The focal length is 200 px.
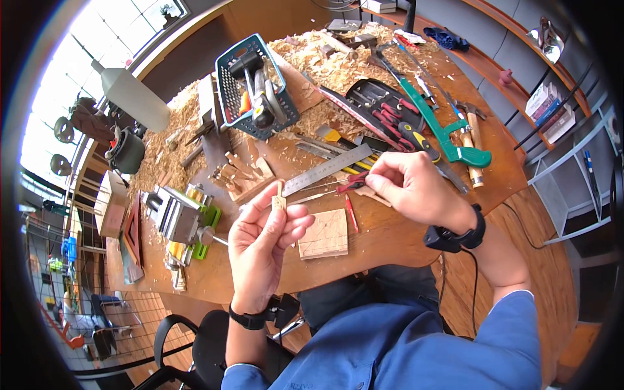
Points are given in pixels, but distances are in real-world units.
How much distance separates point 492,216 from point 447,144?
1.075 metres

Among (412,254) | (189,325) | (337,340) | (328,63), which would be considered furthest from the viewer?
(189,325)

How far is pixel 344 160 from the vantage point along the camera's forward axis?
0.378 metres

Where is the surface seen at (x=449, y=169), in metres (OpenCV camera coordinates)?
(0.262, -0.065, 0.352)

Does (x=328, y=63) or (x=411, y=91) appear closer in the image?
(x=411, y=91)

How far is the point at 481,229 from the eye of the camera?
197 mm

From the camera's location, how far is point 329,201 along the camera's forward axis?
387mm

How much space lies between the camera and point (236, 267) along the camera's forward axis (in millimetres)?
211

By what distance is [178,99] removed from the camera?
1.775 ft

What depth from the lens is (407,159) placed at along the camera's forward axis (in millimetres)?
216

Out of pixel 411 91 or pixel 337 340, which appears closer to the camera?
pixel 337 340

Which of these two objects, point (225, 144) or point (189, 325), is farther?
point (189, 325)

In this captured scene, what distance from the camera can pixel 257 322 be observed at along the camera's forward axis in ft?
0.774

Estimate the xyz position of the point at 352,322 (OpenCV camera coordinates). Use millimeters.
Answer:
(56, 234, 329)

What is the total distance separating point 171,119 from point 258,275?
675 millimetres

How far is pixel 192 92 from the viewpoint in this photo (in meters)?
0.532

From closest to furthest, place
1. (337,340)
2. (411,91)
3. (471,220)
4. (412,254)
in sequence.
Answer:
(471,220)
(337,340)
(412,254)
(411,91)

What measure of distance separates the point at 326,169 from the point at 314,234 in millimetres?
125

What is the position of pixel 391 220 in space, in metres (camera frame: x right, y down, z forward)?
(0.129, 0.037, 0.362)

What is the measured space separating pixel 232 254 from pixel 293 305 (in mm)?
122

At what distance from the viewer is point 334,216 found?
36.6 cm

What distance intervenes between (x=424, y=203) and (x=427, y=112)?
28.8 centimetres

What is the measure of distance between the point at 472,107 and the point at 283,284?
63.9 centimetres
